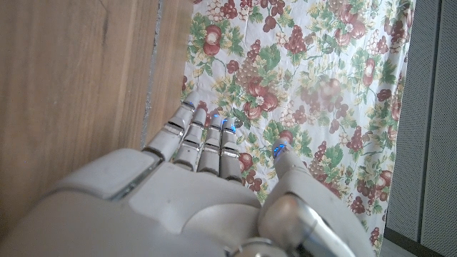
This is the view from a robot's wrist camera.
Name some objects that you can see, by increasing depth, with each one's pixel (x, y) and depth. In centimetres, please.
floral tablecloth: [327, 77], 59.6 cm
gray perforated panel: [404, 203], 111.9 cm

